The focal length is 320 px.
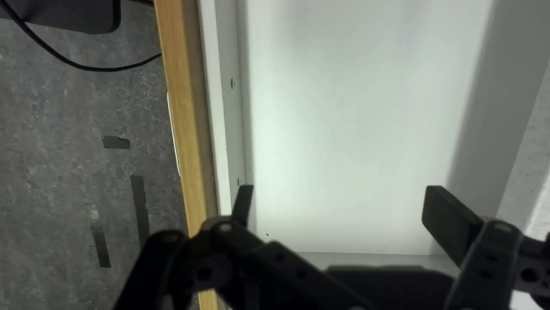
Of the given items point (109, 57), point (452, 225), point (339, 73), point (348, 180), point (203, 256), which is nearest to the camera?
point (203, 256)

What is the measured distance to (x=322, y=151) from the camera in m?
0.341

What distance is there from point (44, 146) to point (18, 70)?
0.862 feet

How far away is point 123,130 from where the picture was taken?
1073 mm

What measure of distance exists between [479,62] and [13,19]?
1.382ft

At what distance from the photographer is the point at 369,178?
0.351 metres

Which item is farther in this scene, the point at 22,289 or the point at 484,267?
the point at 22,289

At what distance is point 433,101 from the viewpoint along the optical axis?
307mm

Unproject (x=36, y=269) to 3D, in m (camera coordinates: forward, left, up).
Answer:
(1.384, 1.052, -0.501)

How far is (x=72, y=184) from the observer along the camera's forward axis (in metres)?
1.185

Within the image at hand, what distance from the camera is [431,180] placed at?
0.347m

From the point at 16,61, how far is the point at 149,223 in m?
0.696

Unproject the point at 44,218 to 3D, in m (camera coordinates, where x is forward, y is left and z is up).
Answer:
(1.264, 0.928, -0.254)

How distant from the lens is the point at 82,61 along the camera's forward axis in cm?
98.5

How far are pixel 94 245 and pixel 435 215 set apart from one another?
1469 mm

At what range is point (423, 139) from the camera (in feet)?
1.074

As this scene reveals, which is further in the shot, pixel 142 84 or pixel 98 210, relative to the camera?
pixel 98 210

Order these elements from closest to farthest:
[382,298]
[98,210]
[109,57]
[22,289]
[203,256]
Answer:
[382,298]
[203,256]
[109,57]
[98,210]
[22,289]

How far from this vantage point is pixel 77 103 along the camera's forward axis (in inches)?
41.10

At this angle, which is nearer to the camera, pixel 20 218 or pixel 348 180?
pixel 348 180

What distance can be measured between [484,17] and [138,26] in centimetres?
91.5

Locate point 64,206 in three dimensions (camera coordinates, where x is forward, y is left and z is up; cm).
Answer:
(123.1, 82.7, -19.9)

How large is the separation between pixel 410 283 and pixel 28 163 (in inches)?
56.22
